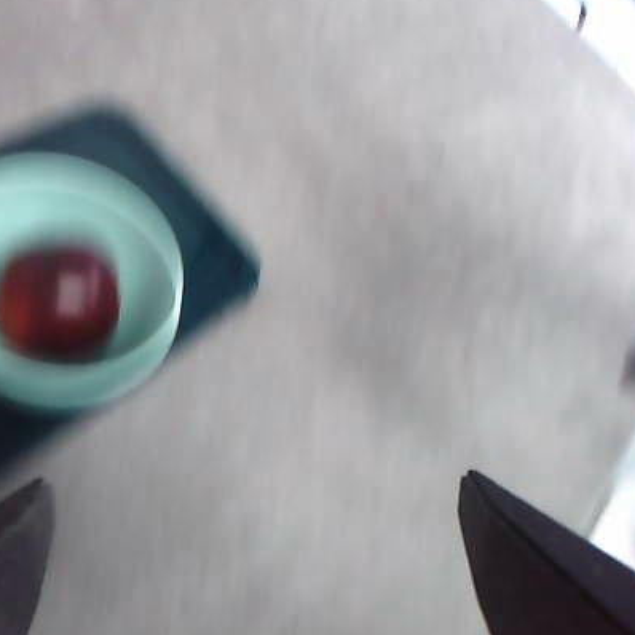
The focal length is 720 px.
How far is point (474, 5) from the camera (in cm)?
75.6
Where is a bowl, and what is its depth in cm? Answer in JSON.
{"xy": [142, 331], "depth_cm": 37.8}
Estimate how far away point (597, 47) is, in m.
0.821
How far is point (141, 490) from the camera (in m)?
0.372
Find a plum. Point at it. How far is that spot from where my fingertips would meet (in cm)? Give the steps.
Where the fingertips would meet: pixel (265, 495), depth: about 12.3 cm
Plum: pixel (56, 303), depth: about 35.4 cm
Forward = object depth - fingertip depth = 35.4 - 12.3 = 23.1 cm
Right of the fingertips: about -10.0 cm
Down from the fingertips: about -3.8 cm
Distance = sqrt(forward^2 + right^2 + down^2) = sqrt(23.1^2 + (-10.0)^2 + (-3.8)^2) = 25.5 cm
